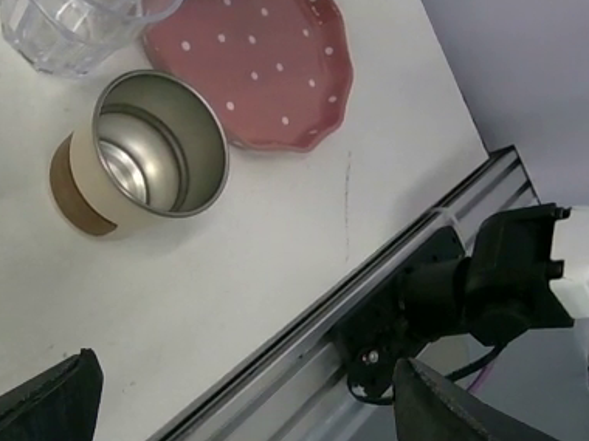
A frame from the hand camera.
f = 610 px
1. Given a maximum jaw aperture of 0.07m, is the small steel cup too wide to be grasped between the jaws?
A. No
B. Yes
B
2. To be centred horizontally in the shot, must the small steel cup move to the right or to the left?
A. right
B. left
A
3. Direction check: does moving the small steel cup to the pink dotted plate at [256, 37] mean going left or right in the image?
A. right
B. left
A
